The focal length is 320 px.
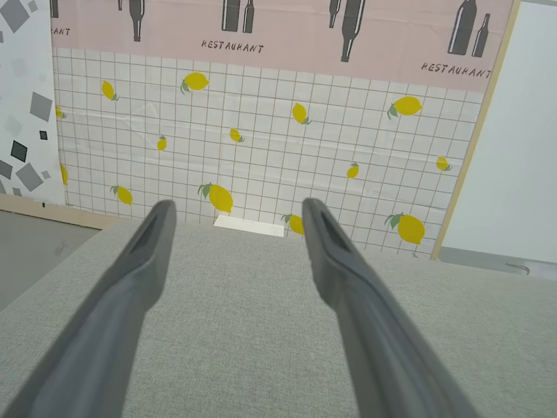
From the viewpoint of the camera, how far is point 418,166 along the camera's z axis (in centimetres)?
98.7

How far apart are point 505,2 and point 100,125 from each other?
1171 millimetres

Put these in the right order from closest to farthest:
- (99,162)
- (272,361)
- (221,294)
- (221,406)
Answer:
1. (221,406)
2. (272,361)
3. (221,294)
4. (99,162)

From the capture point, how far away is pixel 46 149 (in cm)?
100.2

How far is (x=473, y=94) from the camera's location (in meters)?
0.910

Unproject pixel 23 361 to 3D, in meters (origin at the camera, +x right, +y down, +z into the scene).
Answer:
(-0.226, 0.139, 0.259)

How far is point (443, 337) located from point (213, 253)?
289mm

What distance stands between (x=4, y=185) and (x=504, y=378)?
4.840 feet

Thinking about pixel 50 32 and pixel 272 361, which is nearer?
pixel 272 361

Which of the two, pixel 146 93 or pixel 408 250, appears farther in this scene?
pixel 408 250

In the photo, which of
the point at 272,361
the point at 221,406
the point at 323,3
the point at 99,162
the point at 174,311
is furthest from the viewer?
the point at 99,162

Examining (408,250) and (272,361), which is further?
(408,250)

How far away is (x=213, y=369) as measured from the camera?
29.1 cm

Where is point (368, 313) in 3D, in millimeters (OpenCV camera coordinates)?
(22, 27, 89)

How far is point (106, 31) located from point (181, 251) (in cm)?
79.1

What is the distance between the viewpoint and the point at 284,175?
101.4 cm

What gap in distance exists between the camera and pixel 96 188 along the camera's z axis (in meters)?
1.057

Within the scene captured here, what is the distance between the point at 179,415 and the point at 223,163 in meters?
0.820

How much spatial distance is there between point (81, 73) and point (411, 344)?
113.3cm

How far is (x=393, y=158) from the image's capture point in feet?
3.216

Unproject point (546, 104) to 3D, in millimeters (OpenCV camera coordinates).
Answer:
(827, -324, 1087)

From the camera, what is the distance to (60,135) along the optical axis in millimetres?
980

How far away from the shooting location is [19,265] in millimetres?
913
